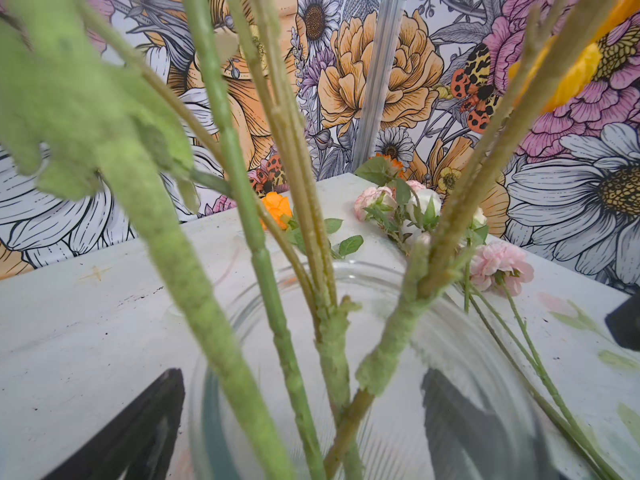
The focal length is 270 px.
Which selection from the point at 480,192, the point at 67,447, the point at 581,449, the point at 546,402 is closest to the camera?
the point at 480,192

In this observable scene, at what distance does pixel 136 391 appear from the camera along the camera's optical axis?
0.763 ft

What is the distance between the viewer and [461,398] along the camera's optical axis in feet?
0.262

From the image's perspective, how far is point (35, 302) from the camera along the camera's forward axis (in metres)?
0.290

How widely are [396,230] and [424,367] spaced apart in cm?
22.8

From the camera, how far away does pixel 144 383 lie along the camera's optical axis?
0.784 ft

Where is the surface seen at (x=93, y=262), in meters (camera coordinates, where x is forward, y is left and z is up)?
(0.350, 0.307, -0.028)

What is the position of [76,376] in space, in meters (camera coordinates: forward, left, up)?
(0.235, 0.220, -0.115)

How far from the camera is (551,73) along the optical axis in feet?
0.180

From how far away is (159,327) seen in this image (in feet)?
0.937

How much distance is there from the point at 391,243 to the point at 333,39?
0.409 metres

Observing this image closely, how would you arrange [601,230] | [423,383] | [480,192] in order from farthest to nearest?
[601,230]
[423,383]
[480,192]

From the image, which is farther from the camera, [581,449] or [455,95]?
[455,95]

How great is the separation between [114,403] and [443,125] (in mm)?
701

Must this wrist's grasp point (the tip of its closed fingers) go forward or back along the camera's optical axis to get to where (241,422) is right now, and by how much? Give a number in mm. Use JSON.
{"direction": "back", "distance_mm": 26}

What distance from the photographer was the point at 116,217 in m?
0.395

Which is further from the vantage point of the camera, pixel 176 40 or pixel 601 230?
pixel 601 230

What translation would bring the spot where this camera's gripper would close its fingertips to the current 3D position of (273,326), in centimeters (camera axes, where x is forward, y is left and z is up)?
(-0.6, 1.1, 2.1)

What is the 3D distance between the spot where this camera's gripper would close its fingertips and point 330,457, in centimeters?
3.0

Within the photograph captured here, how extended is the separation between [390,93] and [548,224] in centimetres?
43.2

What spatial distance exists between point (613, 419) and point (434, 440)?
0.308 metres

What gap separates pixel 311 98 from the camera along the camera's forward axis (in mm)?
570

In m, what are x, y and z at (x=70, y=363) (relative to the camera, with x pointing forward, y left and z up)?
(0.244, 0.234, -0.108)

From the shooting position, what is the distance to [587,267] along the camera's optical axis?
20.43 inches

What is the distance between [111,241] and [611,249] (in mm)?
831

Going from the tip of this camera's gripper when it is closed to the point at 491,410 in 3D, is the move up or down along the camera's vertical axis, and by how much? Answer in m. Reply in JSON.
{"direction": "down", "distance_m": 0.098}

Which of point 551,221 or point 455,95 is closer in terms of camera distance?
point 551,221
